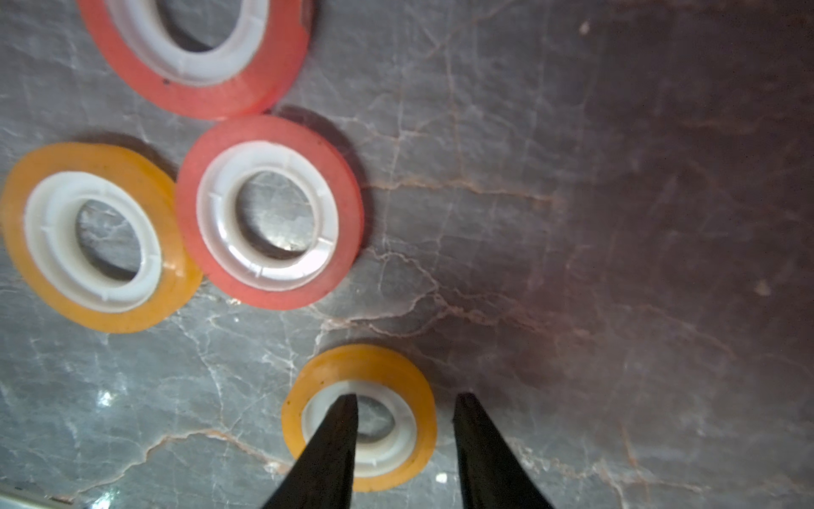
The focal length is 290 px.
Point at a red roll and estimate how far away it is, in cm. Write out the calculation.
Pixel: (224, 82)
Edge pixels: (106, 59), (303, 59)
Span in pixels = 303 - 106 = 197 px
Actual span ≈ 4.8 cm
Depth = focal length · actual span / span in pixels = 290 · 4.8 / 197 = 7.1 cm
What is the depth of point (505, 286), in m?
0.092
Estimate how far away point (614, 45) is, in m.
0.074
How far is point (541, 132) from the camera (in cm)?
8.0
